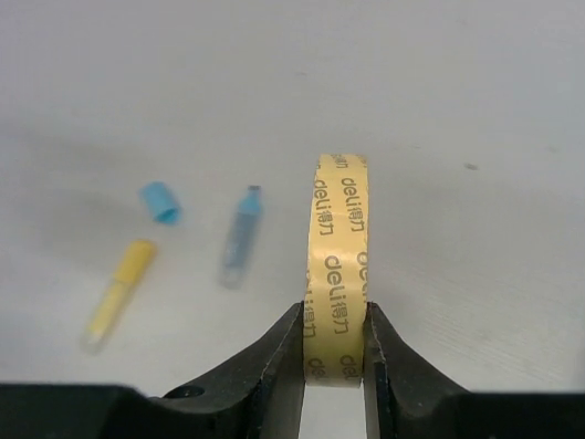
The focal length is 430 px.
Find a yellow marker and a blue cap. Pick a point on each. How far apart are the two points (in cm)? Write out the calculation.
Yellow marker: pixel (138, 255), depth: about 42.7 cm
Blue cap: pixel (160, 202), depth: about 43.2 cm
Gap in the image plane: about 5.7 cm
Depth gap = 43.2 - 42.7 = 0.5 cm
Total distance = sqrt(gap in the image plane^2 + depth gap^2) = sqrt(5.7^2 + 0.5^2) = 5.7 cm
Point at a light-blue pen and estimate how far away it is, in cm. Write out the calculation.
Location: (241, 233)
Edges: (226, 285), (256, 186)
Apparent size = sqrt((256 - 226)^2 + (285 - 186)^2) = 103 px
True size: about 10.3 cm
Distance = focal length * true size / apparent size = 430 * 10.3 / 103 = 43.0 cm
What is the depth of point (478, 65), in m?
0.426
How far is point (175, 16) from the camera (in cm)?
50.6
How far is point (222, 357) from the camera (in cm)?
40.2
